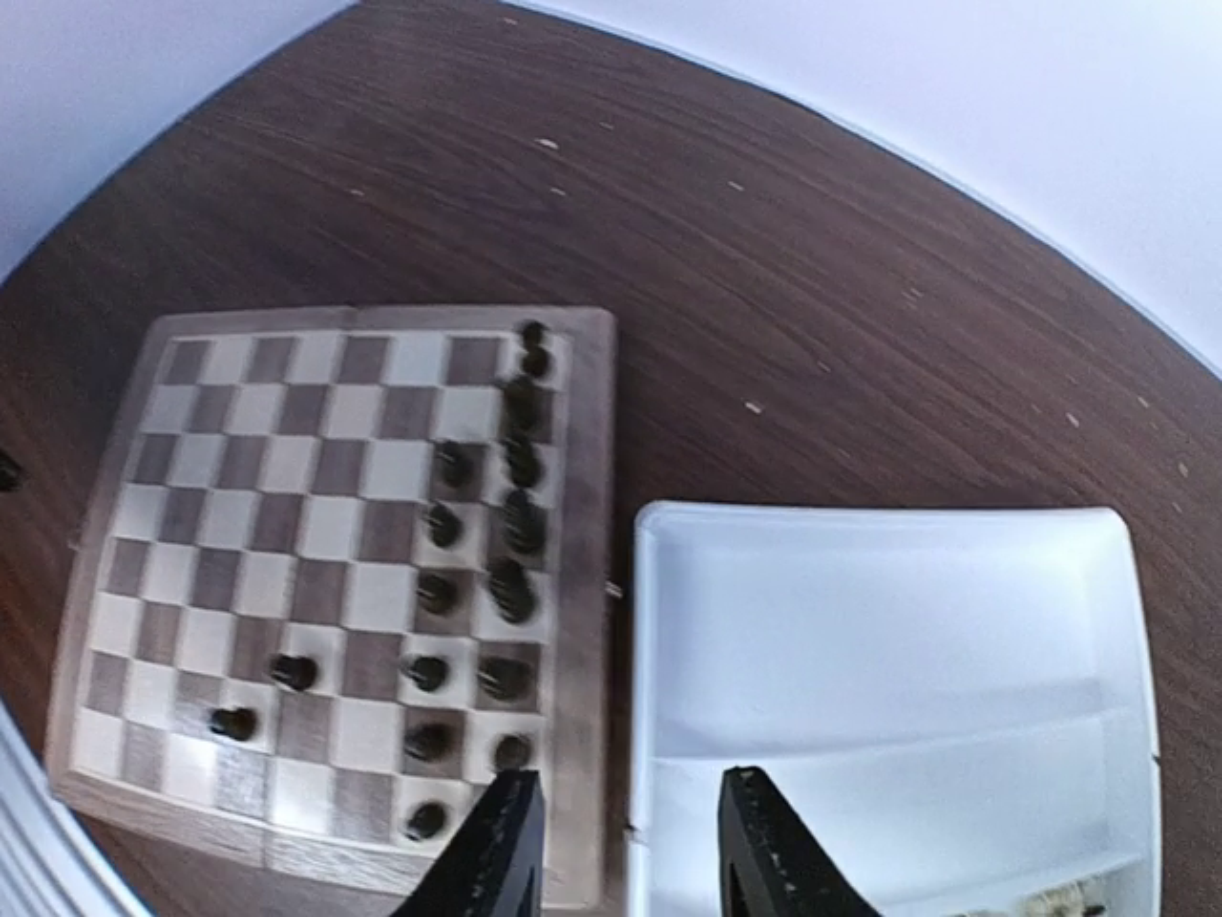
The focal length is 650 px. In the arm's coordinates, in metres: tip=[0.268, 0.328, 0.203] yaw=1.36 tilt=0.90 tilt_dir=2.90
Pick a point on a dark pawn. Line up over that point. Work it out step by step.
Dark pawn: pixel (294, 673)
Where the gripper would land: (615, 779)
Gap right in the picture ~ -0.138 m
Gap up in the picture ~ 0.037 m
Picture right, in the arm's axes = (cos(yaw), sin(yaw)) = (cos(1.36), sin(1.36)) = (0.209, 0.978)
Picture up, in the arm's axes = (-sin(yaw), cos(yaw)) = (-0.978, 0.209)
Move = gap right * picture right + gap up * picture up = -0.138 * (0.209, 0.978) + 0.037 * (-0.978, 0.209) = (-0.065, -0.127) m
Goal = tip + move = (0.268, 0.328) + (-0.065, -0.127) = (0.203, 0.201) m
Distance to move = sqrt((-0.065)**2 + (-0.127)**2) = 0.143 m
Lined up to begin with (within 0.02 m)? 0.143 >= 0.02, so no
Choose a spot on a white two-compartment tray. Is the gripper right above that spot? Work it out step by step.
White two-compartment tray: pixel (930, 677)
Where the gripper would land: (615, 779)
Gap right in the picture ~ 0.156 m
Gap up in the picture ~ 0.037 m
Picture right, in the arm's axes = (cos(yaw), sin(yaw)) = (cos(1.36), sin(1.36)) = (0.209, 0.978)
Picture up, in the arm's axes = (-sin(yaw), cos(yaw)) = (-0.978, 0.209)
Move = gap right * picture right + gap up * picture up = 0.156 * (0.209, 0.978) + 0.037 * (-0.978, 0.209) = (-0.004, 0.160) m
Goal = tip + move = (0.268, 0.328) + (-0.004, 0.160) = (0.264, 0.488) m
Distance to move = sqrt((-0.004)**2 + 0.160**2) = 0.160 m
Lined up (within 0.02 m)? 0.160 >= 0.02, so no
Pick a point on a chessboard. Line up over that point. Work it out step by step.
Chessboard: pixel (337, 610)
Where the gripper would land: (615, 779)
Gap right in the picture ~ -0.123 m
Gap up in the picture ~ 0.067 m
Picture right, in the arm's axes = (cos(yaw), sin(yaw)) = (cos(1.36), sin(1.36)) = (0.209, 0.978)
Picture up, in the arm's axes = (-sin(yaw), cos(yaw)) = (-0.978, 0.209)
Move = gap right * picture right + gap up * picture up = -0.123 * (0.209, 0.978) + 0.067 * (-0.978, 0.209) = (-0.091, -0.106) m
Goal = tip + move = (0.268, 0.328) + (-0.091, -0.106) = (0.177, 0.222) m
Distance to move = sqrt((-0.091)**2 + (-0.106)**2) = 0.140 m
Lined up to begin with (within 0.02 m)? 0.140 >= 0.02, so no
